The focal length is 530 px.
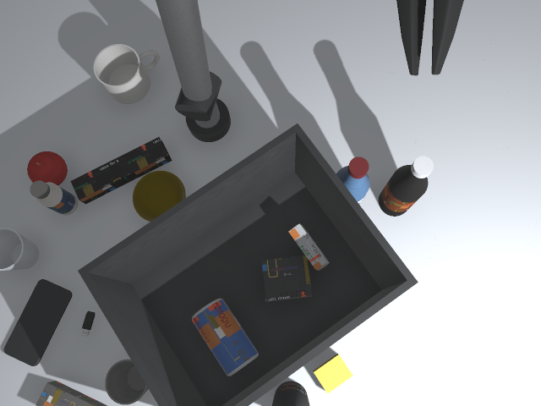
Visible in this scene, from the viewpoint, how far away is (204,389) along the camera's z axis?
94.1cm

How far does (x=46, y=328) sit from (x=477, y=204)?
842 mm

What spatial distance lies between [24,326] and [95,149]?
1.185ft

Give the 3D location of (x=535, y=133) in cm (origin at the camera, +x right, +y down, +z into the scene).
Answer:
(51.9, -13.7, 102.9)

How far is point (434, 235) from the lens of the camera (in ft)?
3.252

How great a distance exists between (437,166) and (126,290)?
2.061ft

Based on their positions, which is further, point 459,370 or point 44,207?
point 44,207

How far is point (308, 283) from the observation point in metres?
0.947

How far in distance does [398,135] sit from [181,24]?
53.4 centimetres

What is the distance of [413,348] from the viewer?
3.106 ft

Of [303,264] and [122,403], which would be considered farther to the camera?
[303,264]

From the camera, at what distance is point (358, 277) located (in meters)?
0.976

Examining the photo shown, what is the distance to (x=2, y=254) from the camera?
98.4 cm

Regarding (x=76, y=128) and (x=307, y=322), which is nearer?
(x=307, y=322)

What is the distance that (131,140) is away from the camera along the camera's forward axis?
41.63 inches

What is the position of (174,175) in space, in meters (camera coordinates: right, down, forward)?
(-0.184, -0.053, 1.006)

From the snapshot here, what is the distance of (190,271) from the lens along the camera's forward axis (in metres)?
0.990

